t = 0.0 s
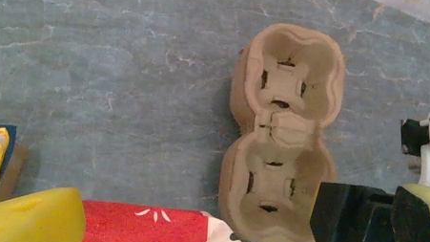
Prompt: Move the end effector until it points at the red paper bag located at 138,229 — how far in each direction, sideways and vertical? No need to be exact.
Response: left: 46 mm, then down: 76 mm

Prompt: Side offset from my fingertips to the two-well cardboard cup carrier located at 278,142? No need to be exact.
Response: right: 42 mm

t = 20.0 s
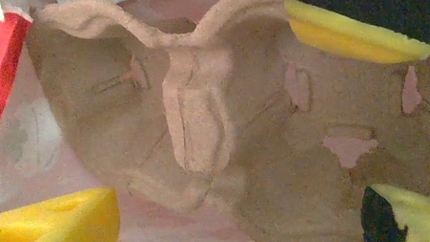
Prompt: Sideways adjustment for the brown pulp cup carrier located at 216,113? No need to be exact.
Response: left: 7 mm

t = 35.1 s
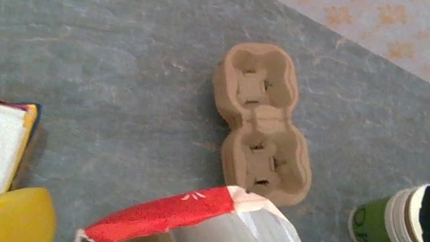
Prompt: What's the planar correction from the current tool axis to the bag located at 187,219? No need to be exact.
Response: left: 32 mm, then down: 132 mm

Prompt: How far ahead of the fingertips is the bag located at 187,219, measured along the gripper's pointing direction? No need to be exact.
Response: 113 mm

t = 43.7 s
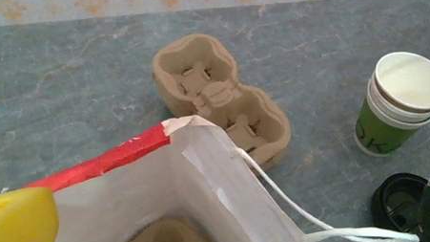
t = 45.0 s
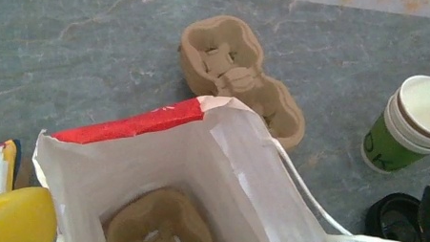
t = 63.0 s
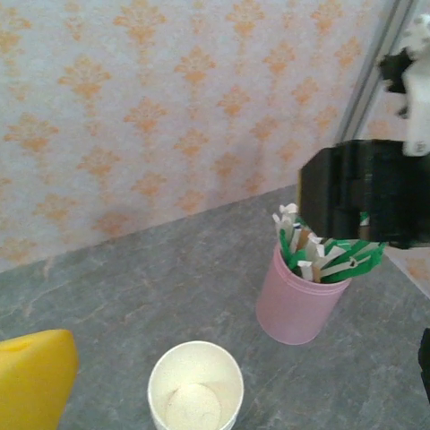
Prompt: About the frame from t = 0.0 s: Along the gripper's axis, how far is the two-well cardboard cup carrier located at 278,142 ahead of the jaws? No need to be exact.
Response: 227 mm

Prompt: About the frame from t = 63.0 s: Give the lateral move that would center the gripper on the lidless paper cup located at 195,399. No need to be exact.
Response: left: 56 mm

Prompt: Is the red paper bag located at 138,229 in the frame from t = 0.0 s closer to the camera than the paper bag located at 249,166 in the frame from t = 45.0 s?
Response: yes

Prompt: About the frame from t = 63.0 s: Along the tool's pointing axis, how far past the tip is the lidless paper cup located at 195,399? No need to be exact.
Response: 197 mm

